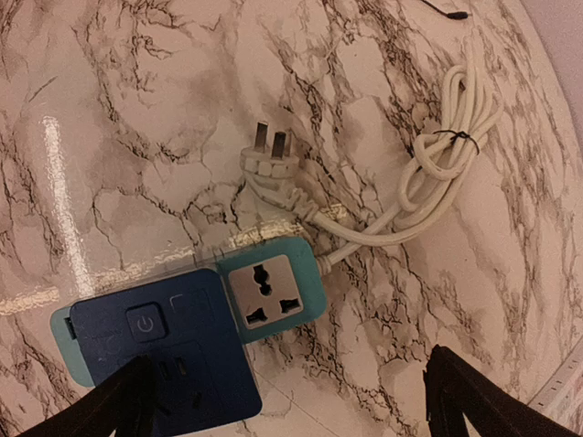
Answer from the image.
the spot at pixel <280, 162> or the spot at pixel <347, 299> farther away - The spot at pixel <347, 299>
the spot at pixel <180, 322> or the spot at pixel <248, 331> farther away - The spot at pixel <248, 331>
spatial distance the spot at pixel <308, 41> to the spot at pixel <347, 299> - 19 centimetres
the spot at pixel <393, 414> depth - 21 centimetres
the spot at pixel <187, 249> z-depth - 19 centimetres
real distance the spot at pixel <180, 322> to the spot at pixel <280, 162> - 10 centimetres
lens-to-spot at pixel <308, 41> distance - 21 centimetres
